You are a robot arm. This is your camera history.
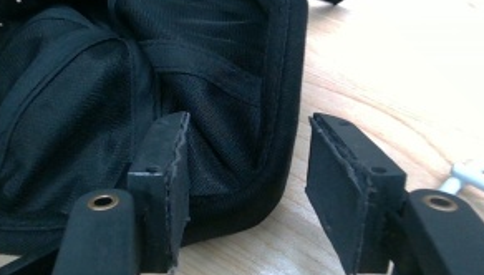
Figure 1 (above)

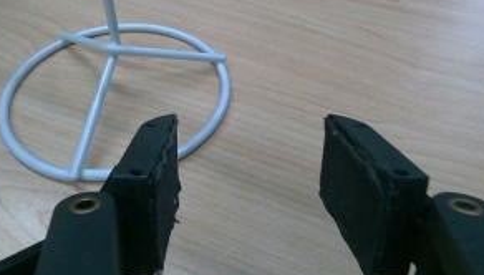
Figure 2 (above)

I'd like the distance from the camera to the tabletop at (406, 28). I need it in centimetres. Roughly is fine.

28

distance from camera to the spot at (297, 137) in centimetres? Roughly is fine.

20

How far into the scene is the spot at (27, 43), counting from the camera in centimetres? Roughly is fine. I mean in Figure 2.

24

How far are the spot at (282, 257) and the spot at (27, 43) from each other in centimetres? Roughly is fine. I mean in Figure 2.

22

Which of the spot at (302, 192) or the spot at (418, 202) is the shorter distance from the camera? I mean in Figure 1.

spot at (418, 202)

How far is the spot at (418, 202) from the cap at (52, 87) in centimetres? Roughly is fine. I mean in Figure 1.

14

